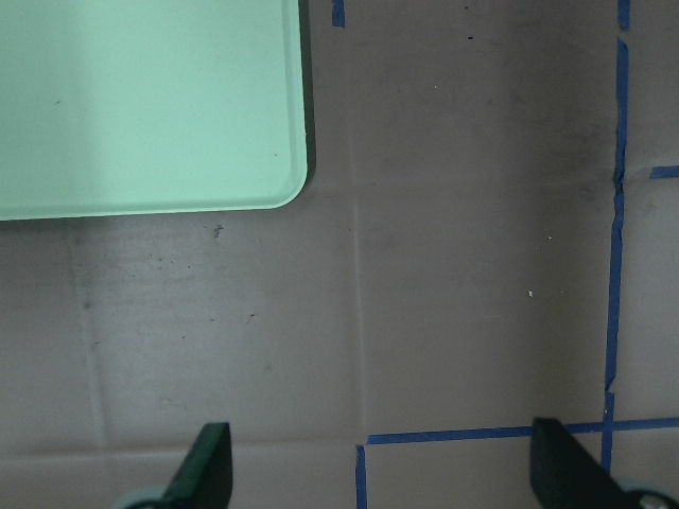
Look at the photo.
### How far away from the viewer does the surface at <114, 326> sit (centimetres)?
About 44.6 cm.

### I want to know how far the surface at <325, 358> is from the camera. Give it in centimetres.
About 45.5 cm.

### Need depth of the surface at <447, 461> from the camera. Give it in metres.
About 0.477 m.

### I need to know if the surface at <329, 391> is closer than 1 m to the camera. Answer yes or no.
Yes.

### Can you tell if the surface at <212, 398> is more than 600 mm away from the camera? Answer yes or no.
No.

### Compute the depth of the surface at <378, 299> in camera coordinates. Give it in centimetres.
About 44.6 cm.

